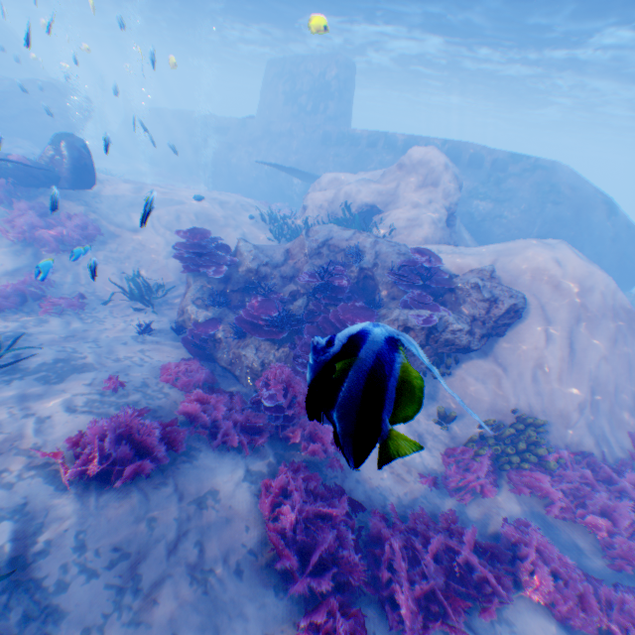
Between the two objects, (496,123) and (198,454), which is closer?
(198,454)

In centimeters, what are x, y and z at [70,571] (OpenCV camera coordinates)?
(-274, 282, 352)

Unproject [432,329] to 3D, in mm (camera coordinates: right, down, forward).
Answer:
(2620, 284, 7258)

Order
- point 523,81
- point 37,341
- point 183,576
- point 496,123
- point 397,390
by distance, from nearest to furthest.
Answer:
point 397,390 < point 183,576 < point 37,341 < point 523,81 < point 496,123

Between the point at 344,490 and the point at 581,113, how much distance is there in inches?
1952

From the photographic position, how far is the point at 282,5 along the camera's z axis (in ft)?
68.7

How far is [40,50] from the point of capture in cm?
7412

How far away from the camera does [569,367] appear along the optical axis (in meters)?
7.75

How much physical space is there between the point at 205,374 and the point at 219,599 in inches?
170

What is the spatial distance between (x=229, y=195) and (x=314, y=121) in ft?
41.9

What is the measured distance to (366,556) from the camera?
4.89 m

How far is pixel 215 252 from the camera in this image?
930 cm

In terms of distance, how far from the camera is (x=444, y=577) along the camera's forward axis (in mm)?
4734

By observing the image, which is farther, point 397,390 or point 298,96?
point 298,96

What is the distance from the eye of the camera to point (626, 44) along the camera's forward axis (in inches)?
684

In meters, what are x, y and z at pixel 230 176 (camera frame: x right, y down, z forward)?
(-7.32, -11.92, 26.77)

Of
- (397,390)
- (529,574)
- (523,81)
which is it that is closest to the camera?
(397,390)

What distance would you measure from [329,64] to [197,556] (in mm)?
29364

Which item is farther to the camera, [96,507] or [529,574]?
[529,574]

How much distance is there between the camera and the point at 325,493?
5254 mm

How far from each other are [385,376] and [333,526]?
184 inches

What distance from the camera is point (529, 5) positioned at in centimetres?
1531

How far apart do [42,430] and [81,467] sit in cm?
143
